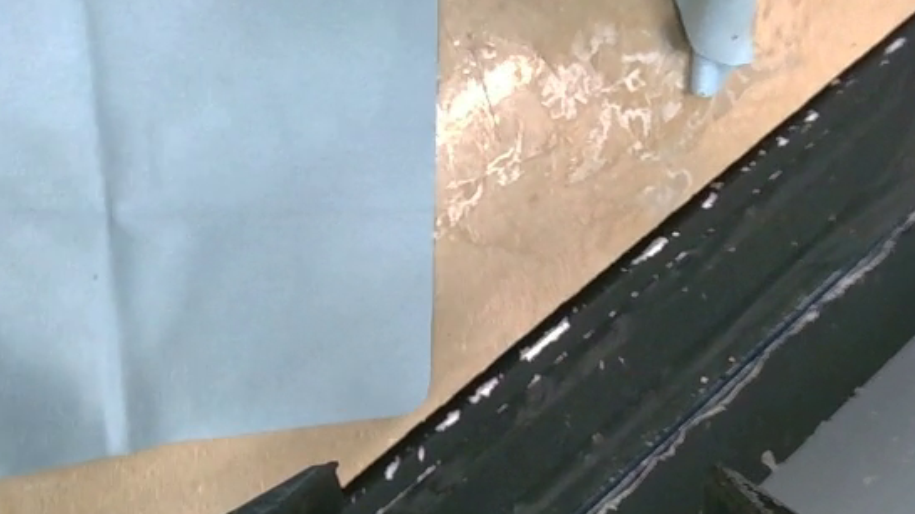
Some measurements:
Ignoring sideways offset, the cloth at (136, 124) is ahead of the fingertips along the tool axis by 0.057 m.
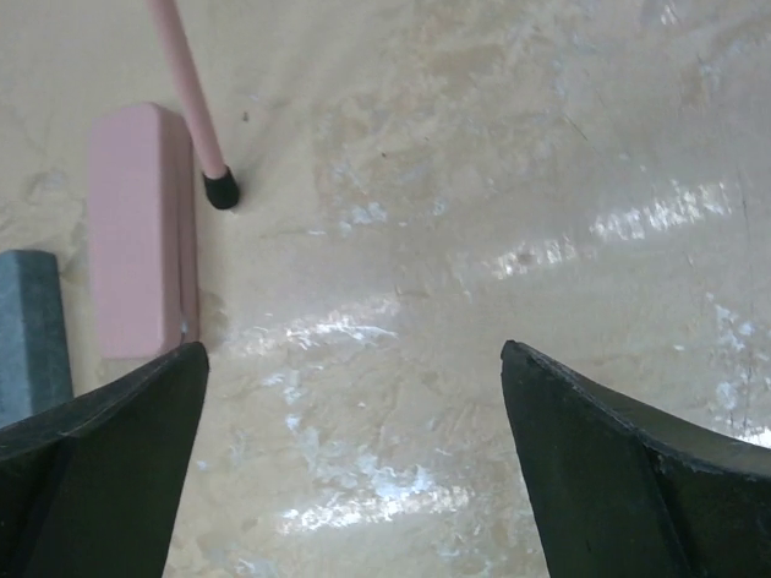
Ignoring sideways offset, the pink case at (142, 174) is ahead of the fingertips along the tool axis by 0.199 m.
